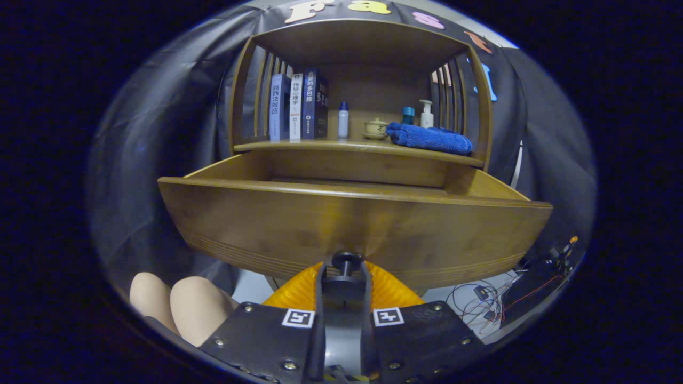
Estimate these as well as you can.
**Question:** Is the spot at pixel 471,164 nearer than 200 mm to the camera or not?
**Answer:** No.

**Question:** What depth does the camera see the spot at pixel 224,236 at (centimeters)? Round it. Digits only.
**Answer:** 15

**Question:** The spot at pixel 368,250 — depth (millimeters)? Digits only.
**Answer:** 140

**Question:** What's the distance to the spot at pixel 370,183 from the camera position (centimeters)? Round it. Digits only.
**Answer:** 46

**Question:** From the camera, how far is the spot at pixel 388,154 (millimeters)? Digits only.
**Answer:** 419

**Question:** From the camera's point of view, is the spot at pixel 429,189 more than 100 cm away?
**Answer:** No.

